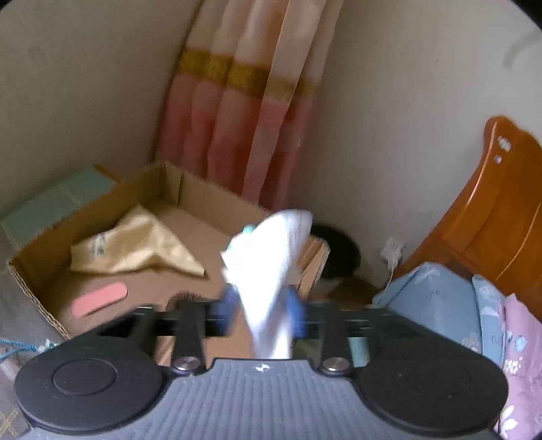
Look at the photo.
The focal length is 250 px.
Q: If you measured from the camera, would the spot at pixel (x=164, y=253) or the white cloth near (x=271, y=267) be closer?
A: the white cloth near (x=271, y=267)
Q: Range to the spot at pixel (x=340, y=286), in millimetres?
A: approx. 1095 millimetres
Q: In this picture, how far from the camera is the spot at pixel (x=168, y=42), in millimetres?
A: approx. 415 millimetres
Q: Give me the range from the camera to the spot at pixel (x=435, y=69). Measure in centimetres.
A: approx. 57.2 centimetres
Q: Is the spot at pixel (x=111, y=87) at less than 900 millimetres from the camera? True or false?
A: true
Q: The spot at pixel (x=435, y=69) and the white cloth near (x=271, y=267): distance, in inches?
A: approx. 36.8 inches
